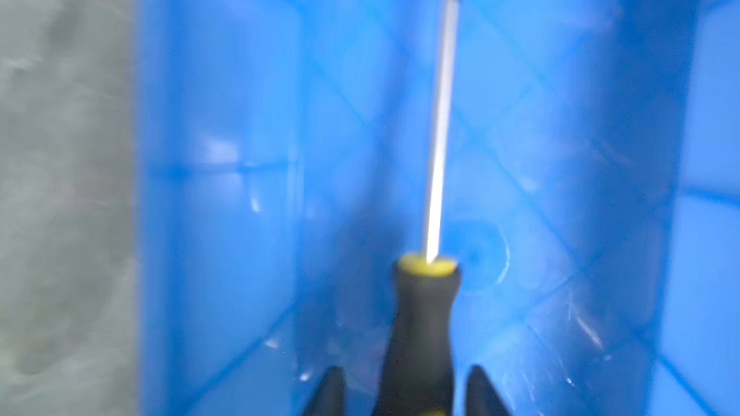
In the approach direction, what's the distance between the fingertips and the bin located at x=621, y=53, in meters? 0.043 meters
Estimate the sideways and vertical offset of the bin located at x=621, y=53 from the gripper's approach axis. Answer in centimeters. right 6.1 centimeters / up 7.1 centimeters
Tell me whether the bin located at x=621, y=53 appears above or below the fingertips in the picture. above
